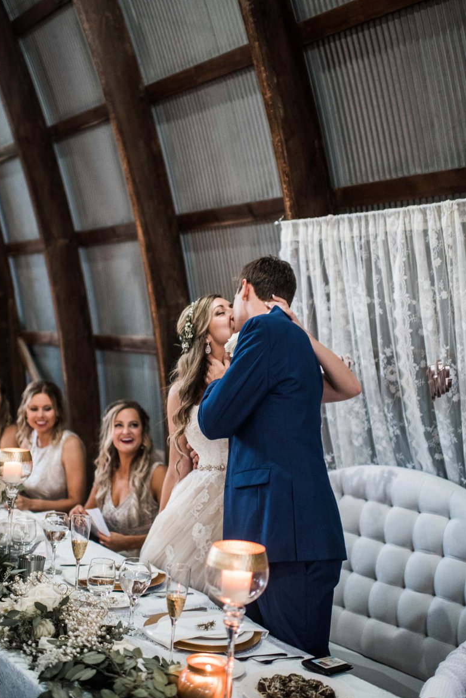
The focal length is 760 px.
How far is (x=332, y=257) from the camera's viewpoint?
148 inches

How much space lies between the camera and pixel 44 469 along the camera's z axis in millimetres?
4609

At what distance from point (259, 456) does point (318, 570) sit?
1.33 feet

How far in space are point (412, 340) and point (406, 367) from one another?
0.12 metres

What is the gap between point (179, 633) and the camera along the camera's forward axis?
2089mm

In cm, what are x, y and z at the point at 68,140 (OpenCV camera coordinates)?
(-130, -164, 594)

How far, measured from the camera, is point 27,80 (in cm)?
590

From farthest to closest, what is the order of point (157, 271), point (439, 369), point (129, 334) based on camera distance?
1. point (129, 334)
2. point (157, 271)
3. point (439, 369)

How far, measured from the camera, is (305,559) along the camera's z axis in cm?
243

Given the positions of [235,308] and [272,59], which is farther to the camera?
[272,59]

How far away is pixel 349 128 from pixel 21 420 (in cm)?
279

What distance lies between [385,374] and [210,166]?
1946mm

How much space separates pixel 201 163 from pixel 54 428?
191 centimetres

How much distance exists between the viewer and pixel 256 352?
2.48 metres

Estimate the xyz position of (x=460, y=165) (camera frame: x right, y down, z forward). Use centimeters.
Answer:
(102, -82, 339)

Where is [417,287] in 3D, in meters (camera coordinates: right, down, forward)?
(0.83, -0.28, 3.45)

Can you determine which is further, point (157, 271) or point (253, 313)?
point (157, 271)

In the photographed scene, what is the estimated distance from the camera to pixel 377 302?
3.59 metres

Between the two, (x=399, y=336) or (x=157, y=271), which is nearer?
(x=399, y=336)

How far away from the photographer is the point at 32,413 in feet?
15.4

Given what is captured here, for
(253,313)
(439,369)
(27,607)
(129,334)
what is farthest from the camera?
(129,334)

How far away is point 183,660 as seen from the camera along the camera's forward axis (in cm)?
196

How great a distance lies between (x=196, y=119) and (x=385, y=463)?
8.09 feet
